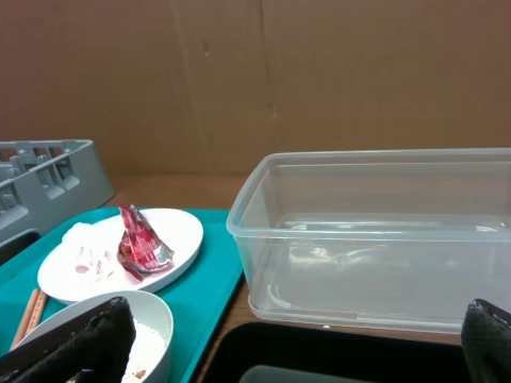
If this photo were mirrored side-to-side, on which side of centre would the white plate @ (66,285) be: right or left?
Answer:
right
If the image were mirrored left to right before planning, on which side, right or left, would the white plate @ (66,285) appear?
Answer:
right
